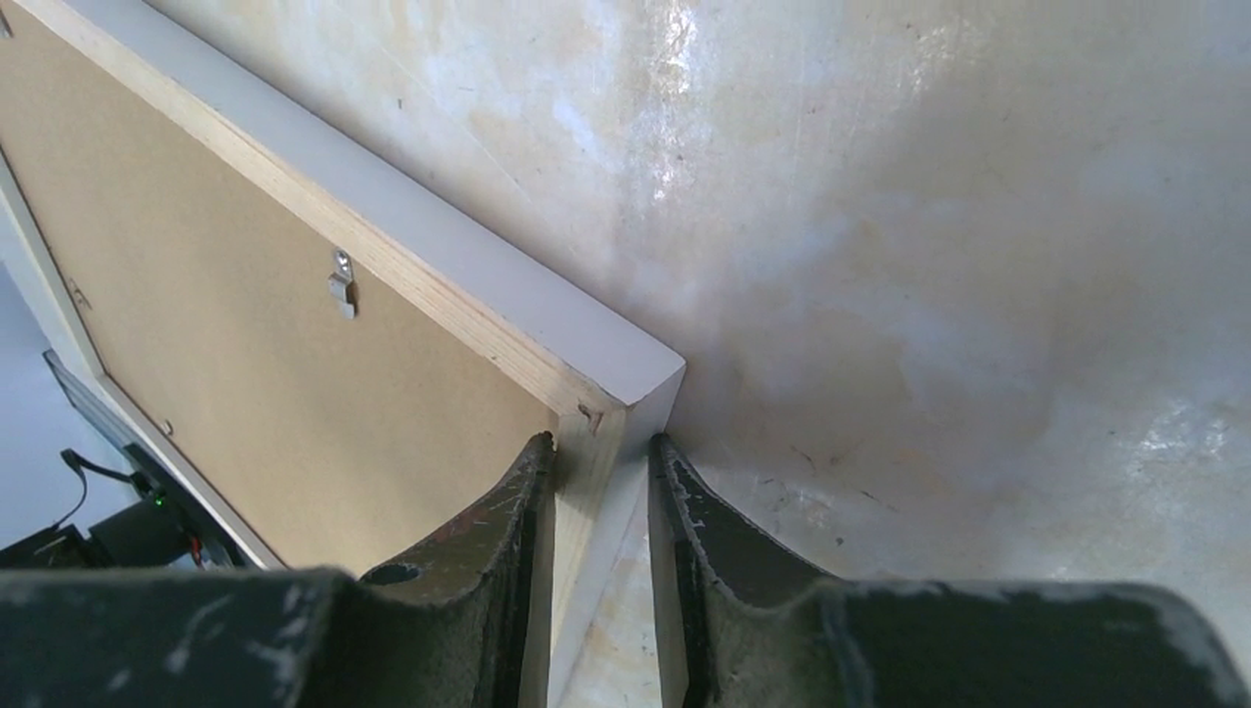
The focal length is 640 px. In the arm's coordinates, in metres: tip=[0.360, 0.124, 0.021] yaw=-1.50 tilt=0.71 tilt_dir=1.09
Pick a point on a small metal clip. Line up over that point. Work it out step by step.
Small metal clip: pixel (341, 279)
Where the gripper would land: (623, 434)
Error right in the picture ≈ -0.097 m
Error up in the picture ≈ 0.019 m
Picture right, in the arm's axes = (cos(yaw), sin(yaw)) = (cos(-1.50), sin(-1.50)) = (0.071, -0.997)
Picture up, in the arm's axes = (-sin(yaw), cos(yaw)) = (0.997, 0.071)
Move = error right · picture right + error up · picture up = -0.097 · (0.071, -0.997) + 0.019 · (0.997, 0.071) = (0.012, 0.098) m
New position = tip + move = (0.360, 0.124) + (0.012, 0.098) = (0.372, 0.222) m
Length of the move = √(0.012² + 0.098²) = 0.099 m
Lined up to begin with (within 0.02 m)? 0.099 ≥ 0.02, so no
